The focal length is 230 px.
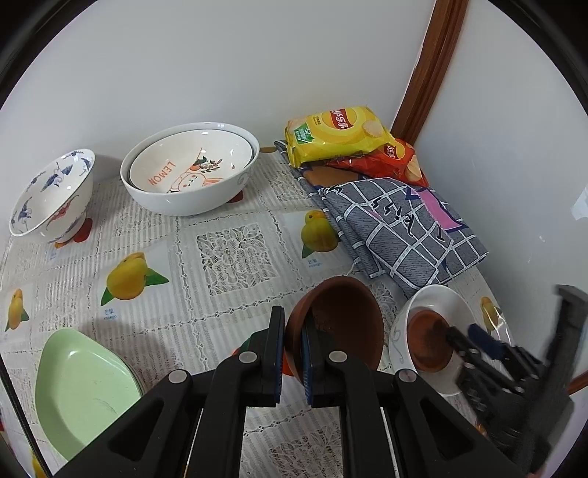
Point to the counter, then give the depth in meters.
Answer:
[235,254], 0.255 meters

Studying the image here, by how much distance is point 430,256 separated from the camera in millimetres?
274

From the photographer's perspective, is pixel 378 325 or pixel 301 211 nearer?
pixel 378 325

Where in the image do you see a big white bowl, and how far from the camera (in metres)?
(191, 173), 0.310 metres

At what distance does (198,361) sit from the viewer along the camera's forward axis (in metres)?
0.181

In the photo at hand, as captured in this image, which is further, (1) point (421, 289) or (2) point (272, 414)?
(1) point (421, 289)

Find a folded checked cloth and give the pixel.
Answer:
[401, 228]

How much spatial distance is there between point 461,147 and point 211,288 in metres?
0.595

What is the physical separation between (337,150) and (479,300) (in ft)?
1.173

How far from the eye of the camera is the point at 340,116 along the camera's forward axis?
328 mm

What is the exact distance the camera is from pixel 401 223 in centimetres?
29.9

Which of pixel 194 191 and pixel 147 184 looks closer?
pixel 194 191

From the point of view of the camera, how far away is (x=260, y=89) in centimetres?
31.6

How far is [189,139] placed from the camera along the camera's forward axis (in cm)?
30.8

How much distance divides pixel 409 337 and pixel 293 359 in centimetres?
15.7

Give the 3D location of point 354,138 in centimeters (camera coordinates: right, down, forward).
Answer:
(10.3, -18.9, 31.9)

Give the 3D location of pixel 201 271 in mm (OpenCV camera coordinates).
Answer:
(-99, 17, 234)

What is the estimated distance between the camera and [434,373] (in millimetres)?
176

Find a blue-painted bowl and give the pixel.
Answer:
(52, 195)

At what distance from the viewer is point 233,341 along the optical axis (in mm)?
200

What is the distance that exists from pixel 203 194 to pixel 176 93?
0.710 ft
